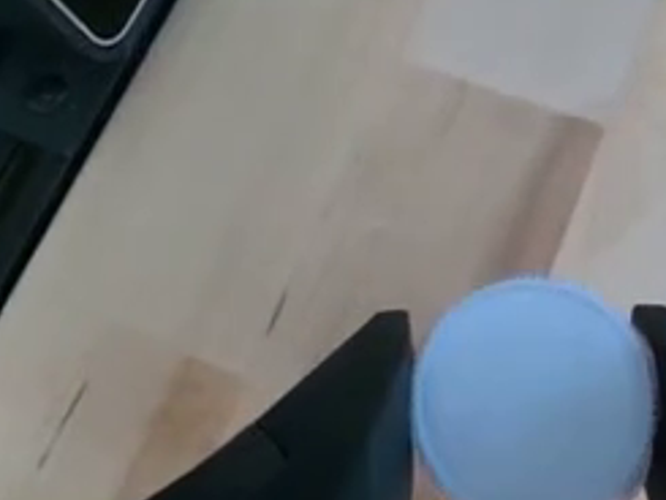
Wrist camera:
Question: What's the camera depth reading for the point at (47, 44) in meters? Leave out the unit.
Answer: 0.172

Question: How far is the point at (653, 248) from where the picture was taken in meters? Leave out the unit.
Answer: 0.154

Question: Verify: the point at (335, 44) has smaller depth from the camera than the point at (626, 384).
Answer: No

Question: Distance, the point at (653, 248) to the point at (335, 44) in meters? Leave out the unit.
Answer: 0.075

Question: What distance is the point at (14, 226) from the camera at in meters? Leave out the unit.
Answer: 0.182

